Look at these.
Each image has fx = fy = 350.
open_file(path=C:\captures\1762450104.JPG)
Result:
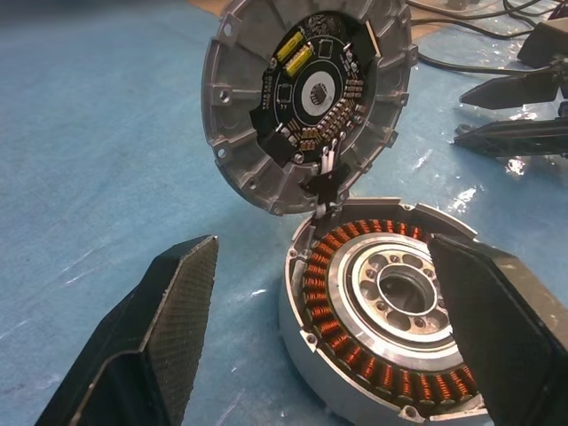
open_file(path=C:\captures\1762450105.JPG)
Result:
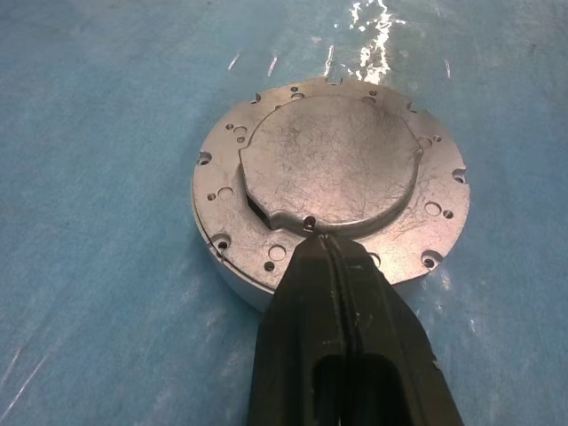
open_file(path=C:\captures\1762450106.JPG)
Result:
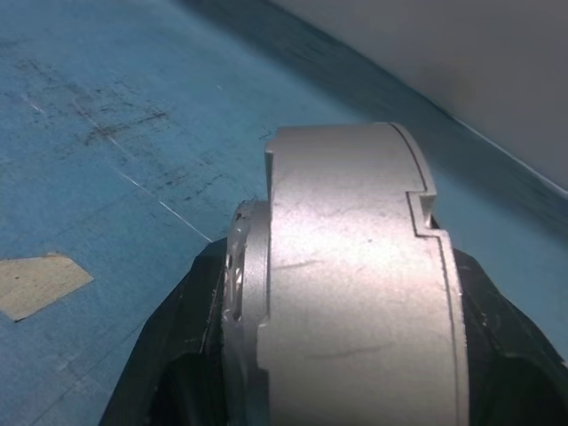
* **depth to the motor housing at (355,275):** 6.0 cm
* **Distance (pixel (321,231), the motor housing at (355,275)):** 1.0 cm
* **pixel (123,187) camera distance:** 15.8 cm
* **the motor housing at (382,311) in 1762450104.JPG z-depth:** 12.5 cm
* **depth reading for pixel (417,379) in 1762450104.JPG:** 11.2 cm
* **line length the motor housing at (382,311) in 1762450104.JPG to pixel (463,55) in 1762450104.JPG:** 43.2 cm
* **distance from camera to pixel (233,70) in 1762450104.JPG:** 10.2 cm
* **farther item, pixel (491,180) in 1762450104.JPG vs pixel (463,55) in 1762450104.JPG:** Pixel (463,55) in 1762450104.JPG
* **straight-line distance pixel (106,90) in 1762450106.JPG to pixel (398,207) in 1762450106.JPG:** 20.4 cm
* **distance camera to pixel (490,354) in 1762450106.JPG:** 6.0 cm
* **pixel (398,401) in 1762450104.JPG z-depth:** 10.5 cm
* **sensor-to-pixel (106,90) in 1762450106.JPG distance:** 20.7 cm
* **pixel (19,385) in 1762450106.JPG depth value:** 9.2 cm
